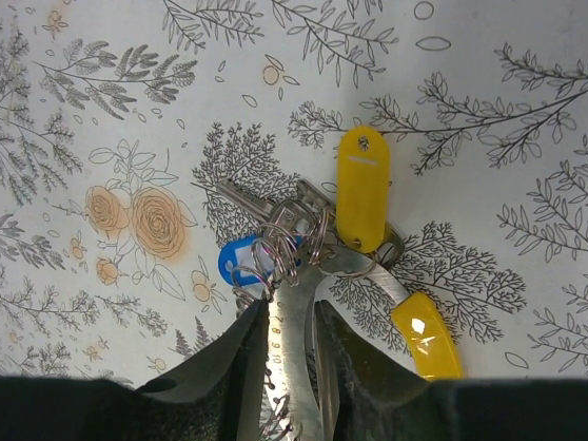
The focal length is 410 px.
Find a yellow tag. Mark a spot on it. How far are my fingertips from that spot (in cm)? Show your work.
Where the fingertips would meet: at (291, 309), depth ≈ 14.9 cm
Yellow tag: at (364, 164), depth ≈ 15.1 cm
Forward = object depth − fingertip depth = 15.1 − 14.9 = 0.2 cm
Right of the fingertips ≈ 2.6 cm
Down from the fingertips ≈ -5.3 cm
Straight-line distance = √(forward² + right² + down²) = √(0.2² + 2.6² + (-5.3)²) = 5.9 cm
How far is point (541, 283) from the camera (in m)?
0.147
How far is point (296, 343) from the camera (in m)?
0.198
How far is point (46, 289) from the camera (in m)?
0.287
